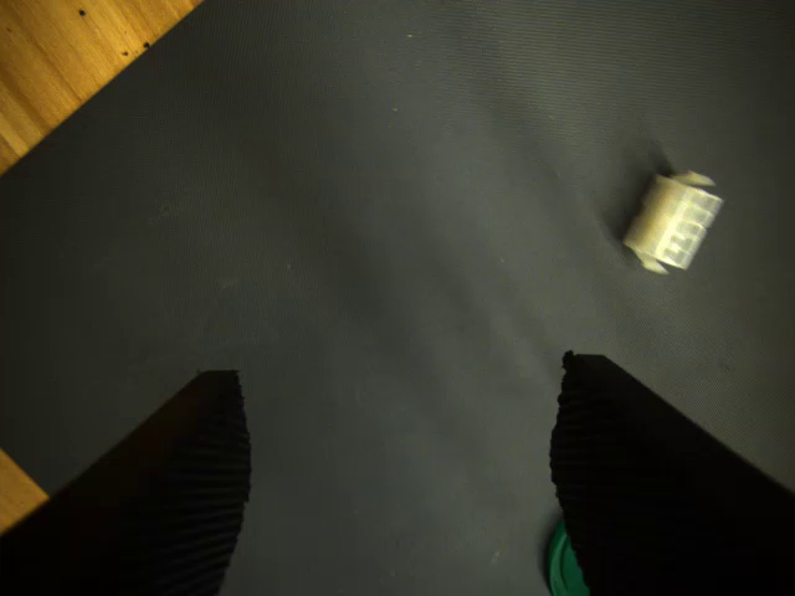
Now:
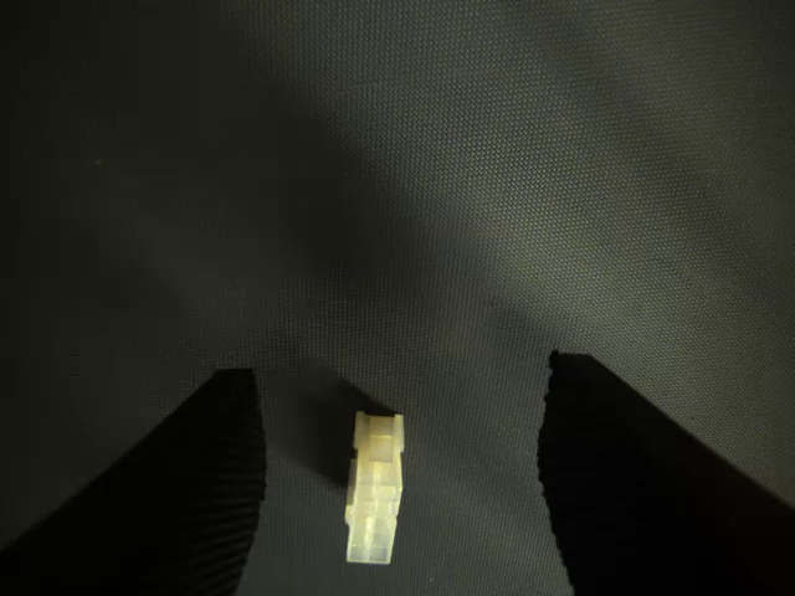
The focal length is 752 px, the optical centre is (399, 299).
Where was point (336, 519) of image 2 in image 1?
[614, 247]
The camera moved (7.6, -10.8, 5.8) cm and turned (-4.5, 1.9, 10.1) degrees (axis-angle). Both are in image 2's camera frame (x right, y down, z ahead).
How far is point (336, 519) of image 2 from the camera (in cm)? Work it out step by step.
Match in image 1: (614, 247)
Lens distortion: small
With the camera's turn undone = (614, 247) rotated by (4.5, -1.9, -10.1) degrees = (572, 153)
Shift in y = 153 − 519 = -366 px
Pixels from centre = 153 − 299 = -146 px
Depth = (focal length × move down − pixels from centre × move ahead) / shift = (752 × (-10.8) − (-146) × 5.8) / (-366) = (-8121.6 − (-846.8)) / (-366) = -7274.8 / (-366) = 19.9 cm
